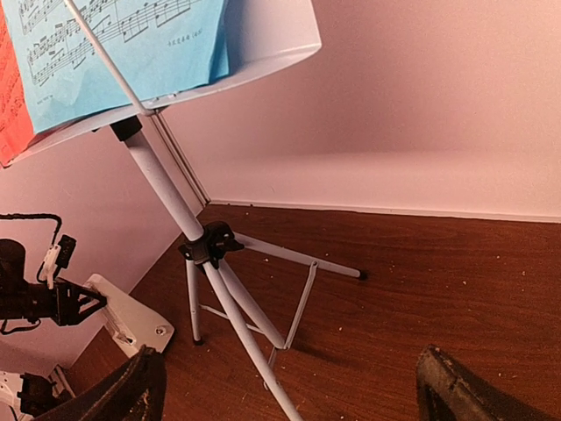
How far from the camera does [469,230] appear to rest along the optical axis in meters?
0.509

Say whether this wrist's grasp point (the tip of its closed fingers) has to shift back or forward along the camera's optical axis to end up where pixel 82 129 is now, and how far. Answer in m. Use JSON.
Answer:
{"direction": "forward", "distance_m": 0.045}

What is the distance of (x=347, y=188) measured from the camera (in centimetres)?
67.8

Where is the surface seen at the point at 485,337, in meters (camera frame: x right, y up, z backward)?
(0.298, -0.191, -0.344)

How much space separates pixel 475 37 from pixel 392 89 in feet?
0.593

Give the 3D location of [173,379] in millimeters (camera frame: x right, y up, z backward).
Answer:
(-213, -326, -476)

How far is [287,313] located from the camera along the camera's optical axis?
52.3cm

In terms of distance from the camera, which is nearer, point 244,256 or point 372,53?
point 372,53

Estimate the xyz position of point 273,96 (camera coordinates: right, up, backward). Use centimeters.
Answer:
(-2.6, 24.4, -61.5)

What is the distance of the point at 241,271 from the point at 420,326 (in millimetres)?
401

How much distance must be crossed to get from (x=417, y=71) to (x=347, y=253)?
37.1cm

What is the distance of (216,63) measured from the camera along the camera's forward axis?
0.323 ft

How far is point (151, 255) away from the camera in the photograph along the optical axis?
0.857m

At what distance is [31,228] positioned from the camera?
1.810ft

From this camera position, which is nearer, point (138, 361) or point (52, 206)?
point (138, 361)

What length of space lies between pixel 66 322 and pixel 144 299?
0.341 meters

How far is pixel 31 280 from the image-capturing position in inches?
21.62

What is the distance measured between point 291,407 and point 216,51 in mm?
343

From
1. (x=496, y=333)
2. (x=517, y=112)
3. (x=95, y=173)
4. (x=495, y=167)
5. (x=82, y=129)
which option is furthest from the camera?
(x=95, y=173)

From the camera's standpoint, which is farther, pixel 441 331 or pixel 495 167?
pixel 495 167

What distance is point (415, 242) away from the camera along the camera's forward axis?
543 mm

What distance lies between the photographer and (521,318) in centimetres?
33.5

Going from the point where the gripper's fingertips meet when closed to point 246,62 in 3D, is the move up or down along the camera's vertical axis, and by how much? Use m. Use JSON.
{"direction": "up", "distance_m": 0.112}

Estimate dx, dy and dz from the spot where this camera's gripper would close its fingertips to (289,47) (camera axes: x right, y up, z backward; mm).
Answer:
(0, 116, -11)

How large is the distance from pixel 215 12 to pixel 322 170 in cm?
60.6

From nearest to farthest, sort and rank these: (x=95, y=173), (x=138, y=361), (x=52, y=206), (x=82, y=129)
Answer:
1. (x=138, y=361)
2. (x=82, y=129)
3. (x=52, y=206)
4. (x=95, y=173)

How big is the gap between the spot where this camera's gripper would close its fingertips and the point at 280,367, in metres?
0.403
